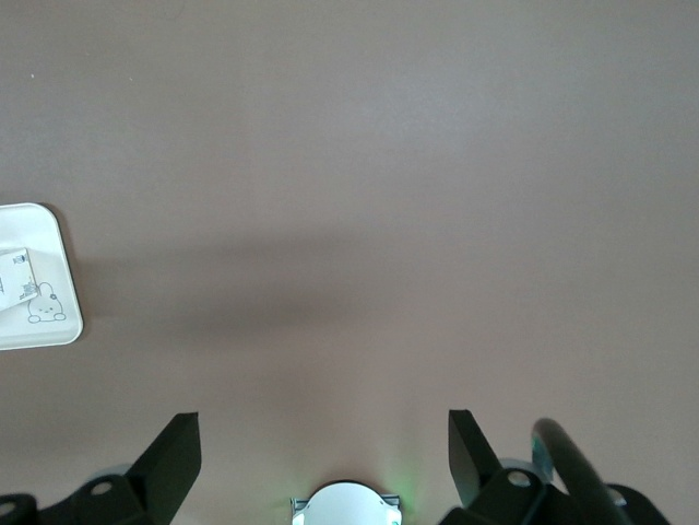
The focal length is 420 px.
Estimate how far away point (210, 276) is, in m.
0.64
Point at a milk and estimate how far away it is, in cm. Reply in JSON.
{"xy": [13, 279], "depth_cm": 63.4}
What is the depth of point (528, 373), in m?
0.66
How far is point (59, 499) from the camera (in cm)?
73.2
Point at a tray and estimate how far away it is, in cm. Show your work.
Location: (49, 234)
Opposite edges: (41, 206), (41, 346)
Apparent size = 346 - 206 = 140 px
Actual size ≈ 22.2 cm
Depth = focal length · actual size / apparent size = 420 · 22.2 / 140 = 66.6 cm
